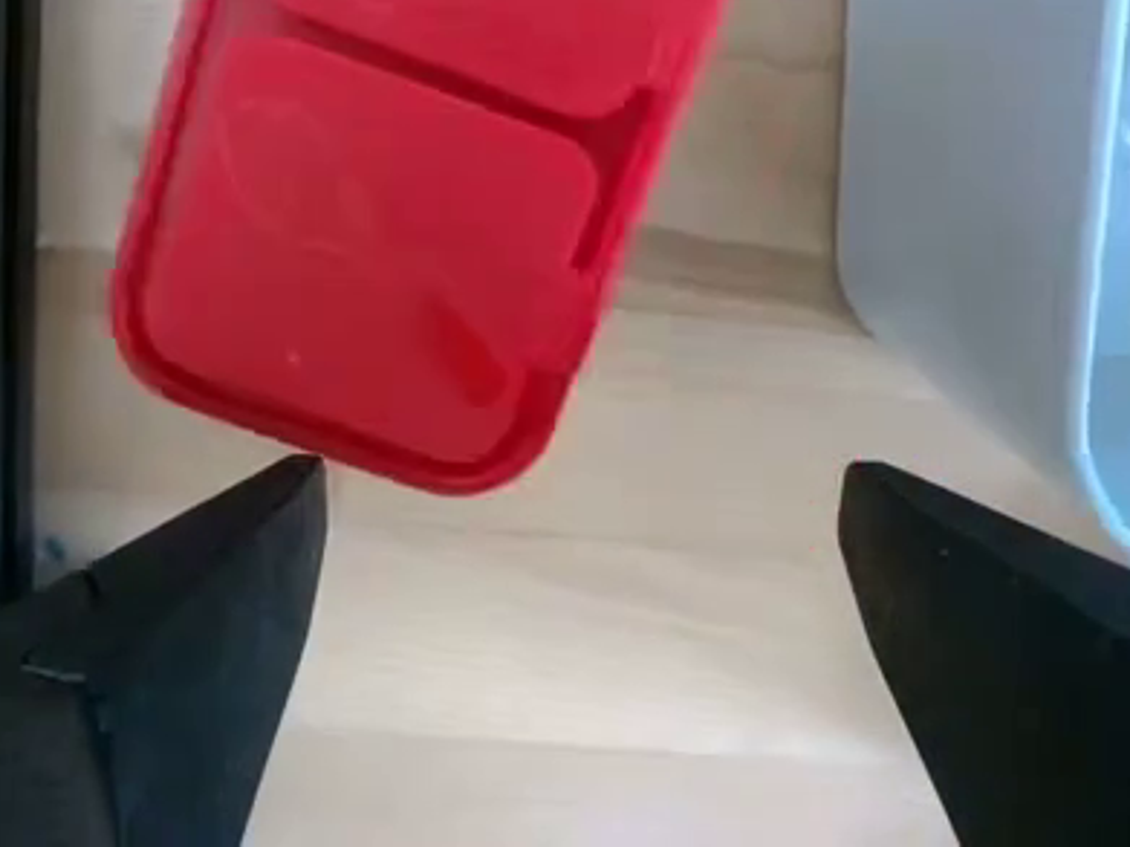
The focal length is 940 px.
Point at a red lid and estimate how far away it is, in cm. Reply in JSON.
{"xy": [423, 137], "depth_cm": 9.2}
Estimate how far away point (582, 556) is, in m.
0.189
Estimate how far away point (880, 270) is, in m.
0.156
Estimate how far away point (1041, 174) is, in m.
0.106
